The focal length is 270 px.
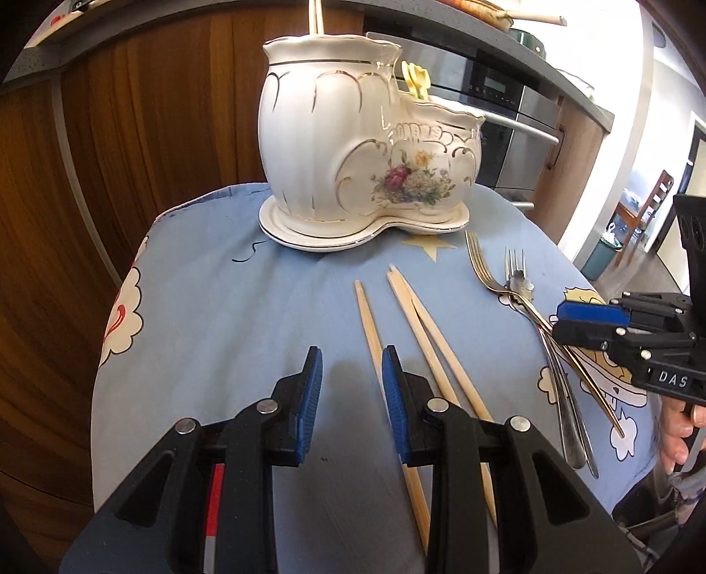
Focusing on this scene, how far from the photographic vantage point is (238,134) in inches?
12.70

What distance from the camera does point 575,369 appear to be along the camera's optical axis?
141 millimetres

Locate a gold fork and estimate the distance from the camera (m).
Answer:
[479, 265], 0.206 m

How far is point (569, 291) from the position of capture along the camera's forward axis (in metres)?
0.201

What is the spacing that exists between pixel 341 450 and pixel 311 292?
98 millimetres

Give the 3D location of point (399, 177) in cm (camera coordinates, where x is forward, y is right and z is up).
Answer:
(16.9, 3.3, 7.5)

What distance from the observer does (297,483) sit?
0.094 meters

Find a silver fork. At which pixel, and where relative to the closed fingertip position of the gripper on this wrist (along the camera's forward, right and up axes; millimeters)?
(516, 265), offset (83, 153, 57)

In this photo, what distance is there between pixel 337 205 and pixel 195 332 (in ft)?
0.378

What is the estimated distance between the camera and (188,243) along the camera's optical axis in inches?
7.31

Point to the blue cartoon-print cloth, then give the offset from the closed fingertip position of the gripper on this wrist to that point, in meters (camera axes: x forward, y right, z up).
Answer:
(221,309), offset (0.021, -0.078, 0.023)

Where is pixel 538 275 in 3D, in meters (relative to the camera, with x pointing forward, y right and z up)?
(0.211, 0.177, 0.013)

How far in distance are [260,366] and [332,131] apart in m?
0.128

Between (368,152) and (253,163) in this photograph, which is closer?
(368,152)

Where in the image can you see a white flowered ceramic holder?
[344, 146]

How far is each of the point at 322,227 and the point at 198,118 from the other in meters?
0.292

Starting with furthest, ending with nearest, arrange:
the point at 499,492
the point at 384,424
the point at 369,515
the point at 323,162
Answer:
the point at 323,162 > the point at 384,424 > the point at 369,515 > the point at 499,492

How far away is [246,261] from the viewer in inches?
7.14

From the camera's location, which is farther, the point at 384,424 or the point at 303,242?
the point at 303,242

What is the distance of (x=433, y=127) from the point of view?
15.2 cm

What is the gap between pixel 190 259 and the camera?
17.5 cm
